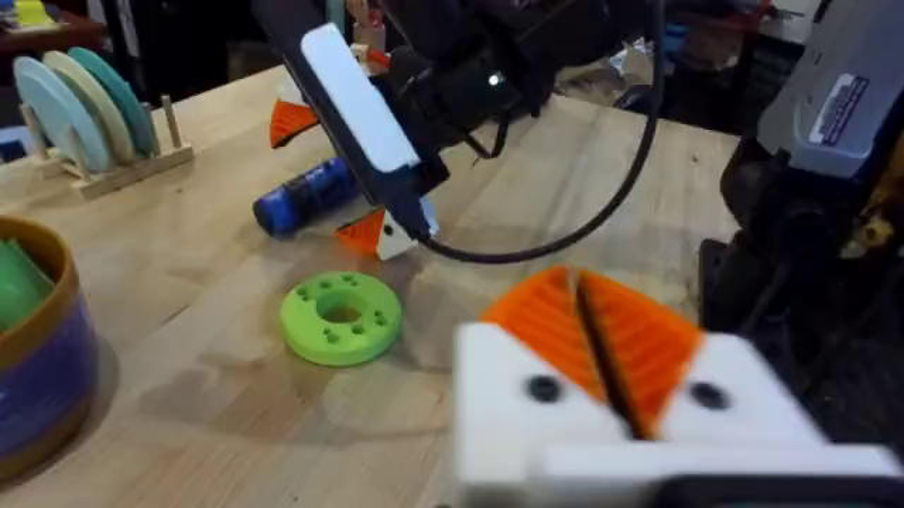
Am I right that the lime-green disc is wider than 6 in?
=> No
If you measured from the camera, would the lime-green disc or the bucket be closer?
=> bucket
